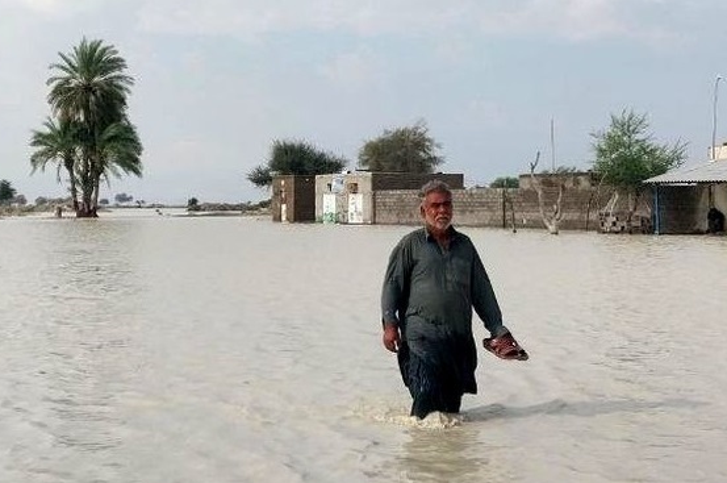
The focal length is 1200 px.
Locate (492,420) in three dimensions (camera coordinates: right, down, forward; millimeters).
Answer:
(750, 1039, 7011)

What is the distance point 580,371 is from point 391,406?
6.63 feet

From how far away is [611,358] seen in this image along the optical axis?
9576mm

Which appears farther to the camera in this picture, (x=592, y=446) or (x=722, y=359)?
(x=722, y=359)

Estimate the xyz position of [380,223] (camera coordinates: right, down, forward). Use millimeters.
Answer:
(794, -848, 55412)

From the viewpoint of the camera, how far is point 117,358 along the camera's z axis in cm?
985

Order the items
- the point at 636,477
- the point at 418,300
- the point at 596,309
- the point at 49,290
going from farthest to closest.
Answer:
the point at 49,290
the point at 596,309
the point at 418,300
the point at 636,477

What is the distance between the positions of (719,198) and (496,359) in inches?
1082

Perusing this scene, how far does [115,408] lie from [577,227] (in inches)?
1377

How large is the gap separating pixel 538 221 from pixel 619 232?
5.74 metres

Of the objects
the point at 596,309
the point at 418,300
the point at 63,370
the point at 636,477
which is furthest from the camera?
the point at 596,309

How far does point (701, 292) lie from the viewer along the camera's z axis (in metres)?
15.4

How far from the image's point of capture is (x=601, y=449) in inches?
242

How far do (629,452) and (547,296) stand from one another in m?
9.51

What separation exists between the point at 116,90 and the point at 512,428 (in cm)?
6281

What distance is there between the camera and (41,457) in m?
6.13

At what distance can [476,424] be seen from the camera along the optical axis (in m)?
6.90

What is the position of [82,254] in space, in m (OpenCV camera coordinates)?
(-6.49, 0.30, 28.11)

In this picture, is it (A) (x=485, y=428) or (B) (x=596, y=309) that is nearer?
(A) (x=485, y=428)

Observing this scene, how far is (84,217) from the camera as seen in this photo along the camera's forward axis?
71.1 meters

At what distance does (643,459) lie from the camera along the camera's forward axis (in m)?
5.86

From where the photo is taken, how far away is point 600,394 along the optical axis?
7.88 metres

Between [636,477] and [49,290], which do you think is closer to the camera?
[636,477]
